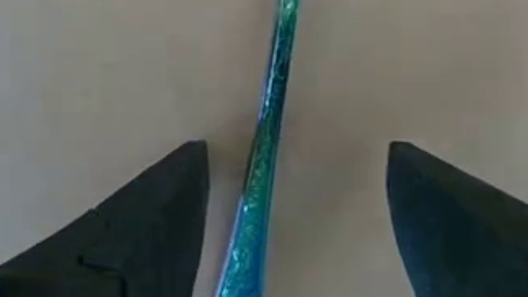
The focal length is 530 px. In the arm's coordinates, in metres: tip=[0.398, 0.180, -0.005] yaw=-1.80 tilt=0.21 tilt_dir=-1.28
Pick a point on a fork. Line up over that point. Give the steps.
Fork: at (277, 51)
Spot straight below the gripper: (297, 163)
Error right in the image: about -0.007 m
Error up in the image: about 0.027 m
Image right, in the arm's axes = (cos(yaw), sin(yaw)) = (cos(-1.80), sin(-1.80)) = (-0.227, -0.974)
Image up, in the arm's axes = (-sin(yaw), cos(yaw)) = (0.974, -0.227)
Move = error right * image right + error up * image up = -0.007 * (-0.227, -0.974) + 0.027 * (0.974, -0.227) = (0.028, 0.001) m
New position = tip + move = (0.398, 0.180) + (0.028, 0.001) = (0.426, 0.181) m
Length of the move = sqrt(0.028^2 + 0.001^2) = 0.028 m
Lined up before the move (within 0.02 m)? 0.028 >= 0.02, so no
